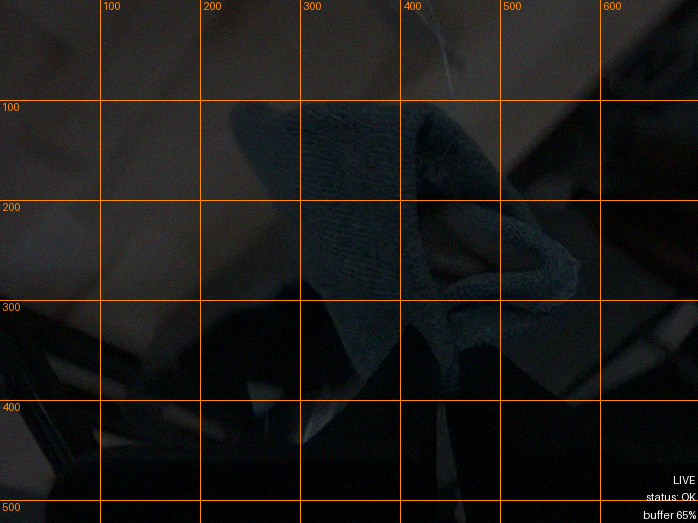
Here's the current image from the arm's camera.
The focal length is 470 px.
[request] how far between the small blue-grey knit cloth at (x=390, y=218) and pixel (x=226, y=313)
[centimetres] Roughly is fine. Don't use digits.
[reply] twenty-six centimetres
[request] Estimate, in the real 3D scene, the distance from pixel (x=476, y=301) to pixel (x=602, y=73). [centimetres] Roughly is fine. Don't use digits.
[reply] thirty-four centimetres
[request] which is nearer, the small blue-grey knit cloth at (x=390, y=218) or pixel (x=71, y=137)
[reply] the small blue-grey knit cloth at (x=390, y=218)
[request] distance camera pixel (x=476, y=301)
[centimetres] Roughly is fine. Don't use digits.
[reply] ten centimetres
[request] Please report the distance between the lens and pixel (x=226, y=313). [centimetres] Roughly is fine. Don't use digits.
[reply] thirty-three centimetres
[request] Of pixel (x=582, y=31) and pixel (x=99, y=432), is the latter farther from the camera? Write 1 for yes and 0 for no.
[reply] 1
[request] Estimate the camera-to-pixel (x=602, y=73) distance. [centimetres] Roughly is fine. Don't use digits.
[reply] thirty-five centimetres
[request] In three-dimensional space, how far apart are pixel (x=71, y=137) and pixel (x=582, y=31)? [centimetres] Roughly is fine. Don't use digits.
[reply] thirty-six centimetres
